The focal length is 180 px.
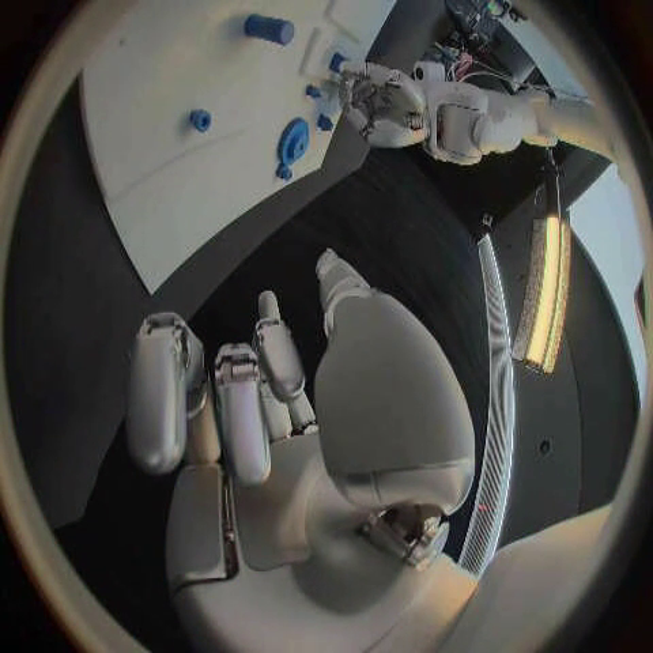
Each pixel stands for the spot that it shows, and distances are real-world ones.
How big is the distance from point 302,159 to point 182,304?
29.3 centimetres

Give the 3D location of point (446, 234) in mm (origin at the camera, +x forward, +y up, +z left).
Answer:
(1621, 798, -1347)

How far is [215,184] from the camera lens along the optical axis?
16.3 centimetres

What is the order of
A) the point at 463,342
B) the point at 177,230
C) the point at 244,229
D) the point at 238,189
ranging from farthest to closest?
the point at 463,342 → the point at 244,229 → the point at 238,189 → the point at 177,230

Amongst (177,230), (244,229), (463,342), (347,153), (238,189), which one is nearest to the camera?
(177,230)

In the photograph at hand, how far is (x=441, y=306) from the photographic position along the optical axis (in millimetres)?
1218

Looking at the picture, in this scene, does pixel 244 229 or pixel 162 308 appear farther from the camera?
pixel 244 229

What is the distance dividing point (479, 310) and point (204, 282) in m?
2.142

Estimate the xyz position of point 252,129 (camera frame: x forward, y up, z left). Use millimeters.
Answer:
(152, 178, 79)

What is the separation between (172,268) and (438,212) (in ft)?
7.854

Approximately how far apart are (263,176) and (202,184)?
11.2 cm

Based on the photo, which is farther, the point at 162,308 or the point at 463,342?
the point at 463,342

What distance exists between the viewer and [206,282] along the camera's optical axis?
0.270 m

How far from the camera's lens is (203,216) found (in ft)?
0.585

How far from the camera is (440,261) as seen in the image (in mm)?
1391

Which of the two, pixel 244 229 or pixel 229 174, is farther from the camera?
pixel 244 229

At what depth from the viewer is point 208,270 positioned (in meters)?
0.259

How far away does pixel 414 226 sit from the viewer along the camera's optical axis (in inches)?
55.25

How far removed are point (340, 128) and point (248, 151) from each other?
275 millimetres

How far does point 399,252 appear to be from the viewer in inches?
47.82

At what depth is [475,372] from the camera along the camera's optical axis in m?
1.177

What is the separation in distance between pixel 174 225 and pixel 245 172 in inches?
4.13

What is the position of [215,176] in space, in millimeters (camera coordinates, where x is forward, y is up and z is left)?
(155, 132, 117)
